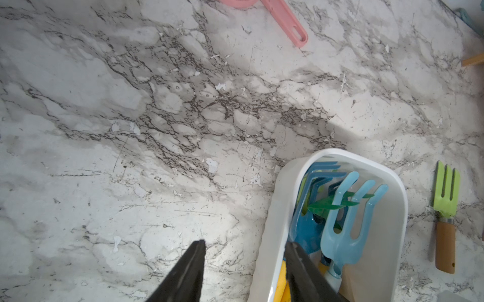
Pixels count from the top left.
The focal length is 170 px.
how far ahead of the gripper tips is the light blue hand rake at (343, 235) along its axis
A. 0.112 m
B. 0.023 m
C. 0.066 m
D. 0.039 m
C
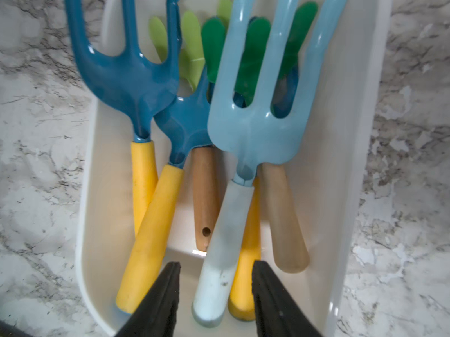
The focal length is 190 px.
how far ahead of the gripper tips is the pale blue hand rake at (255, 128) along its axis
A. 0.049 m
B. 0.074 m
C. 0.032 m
A
